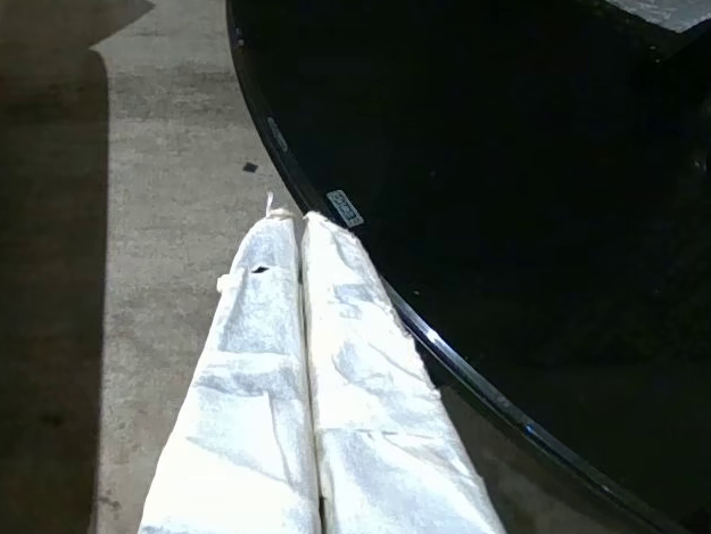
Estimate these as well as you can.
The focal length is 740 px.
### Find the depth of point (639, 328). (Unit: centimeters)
approximately 39.9 cm

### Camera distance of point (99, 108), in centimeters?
approximately 100.4 cm

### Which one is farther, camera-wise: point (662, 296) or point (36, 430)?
point (36, 430)

